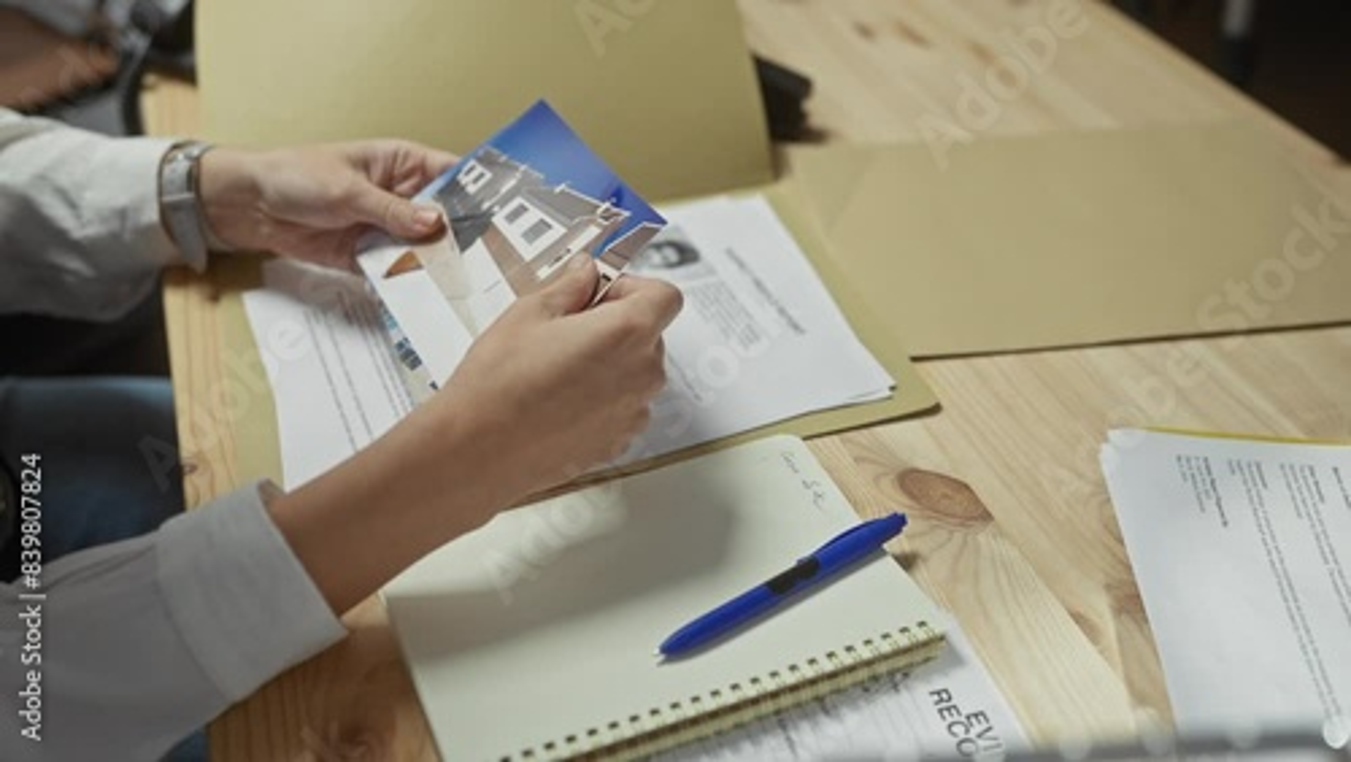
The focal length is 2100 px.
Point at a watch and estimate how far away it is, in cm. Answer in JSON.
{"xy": [185, 201], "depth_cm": 108.5}
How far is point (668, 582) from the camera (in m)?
0.901
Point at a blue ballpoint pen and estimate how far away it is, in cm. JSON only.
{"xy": [784, 585], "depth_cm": 89.0}
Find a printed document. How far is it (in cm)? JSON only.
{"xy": [714, 344], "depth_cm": 104.7}
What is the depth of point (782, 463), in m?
0.964
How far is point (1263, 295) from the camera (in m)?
1.074
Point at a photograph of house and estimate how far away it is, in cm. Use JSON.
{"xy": [506, 233], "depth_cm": 100.9}
